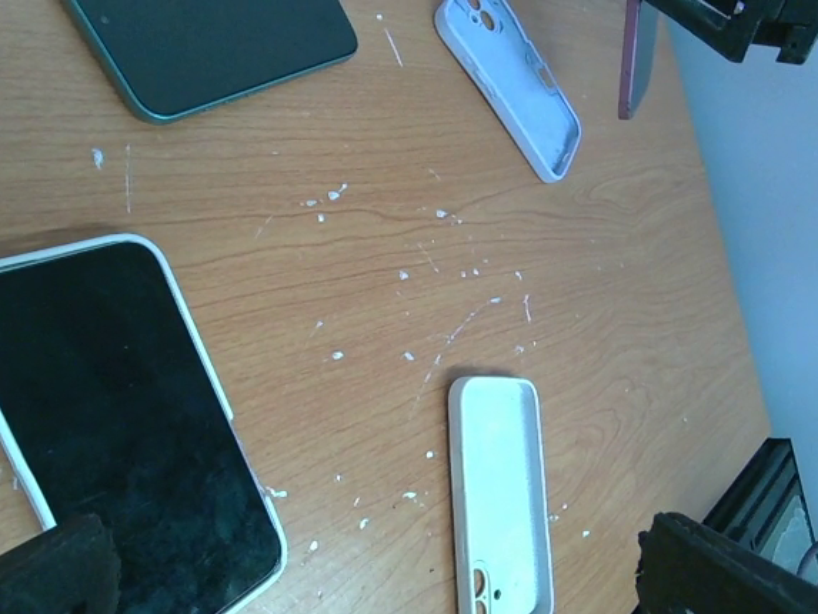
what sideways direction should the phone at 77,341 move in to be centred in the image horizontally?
right
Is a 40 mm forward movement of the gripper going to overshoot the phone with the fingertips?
no
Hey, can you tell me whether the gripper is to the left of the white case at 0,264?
no
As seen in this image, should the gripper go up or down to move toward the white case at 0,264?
up
